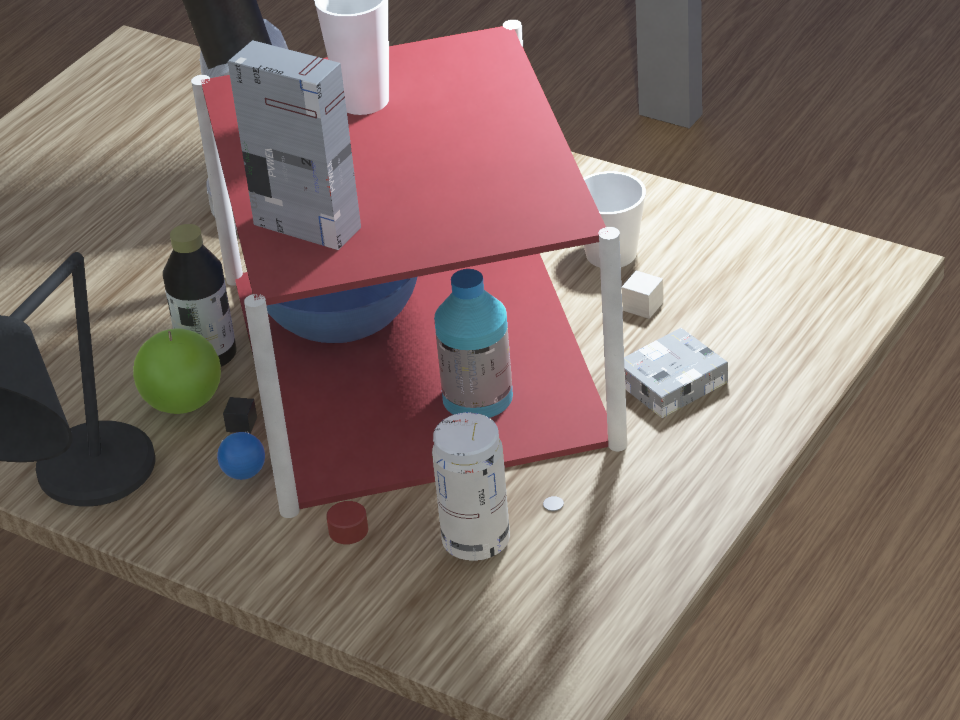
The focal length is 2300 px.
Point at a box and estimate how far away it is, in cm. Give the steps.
Pixel: (295, 143)
Opposite edges: (282, 48), (306, 240)
Apparent span = sqrt((306 - 282)^2 + (240 - 48)^2) = 193 px
Real span: about 17.6 cm
Depth = focal length * real span / apparent span = 2300 * 17.6 / 193 = 209.7 cm
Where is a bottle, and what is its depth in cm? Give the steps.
Pixel: (198, 291)
Opposite edges: (168, 301), (226, 290)
Apparent span = sqrt((226 - 168)^2 + (301 - 290)^2) = 59 px
Real span: about 5.7 cm
Depth = focal length * real span / apparent span = 2300 * 5.7 / 59 = 222.2 cm
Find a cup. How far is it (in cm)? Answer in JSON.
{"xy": [358, 49], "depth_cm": 211.5}
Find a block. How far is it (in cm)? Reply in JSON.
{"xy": [240, 415], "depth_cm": 218.5}
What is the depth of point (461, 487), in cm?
198.0
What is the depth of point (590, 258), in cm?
236.5
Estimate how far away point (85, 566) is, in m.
3.232
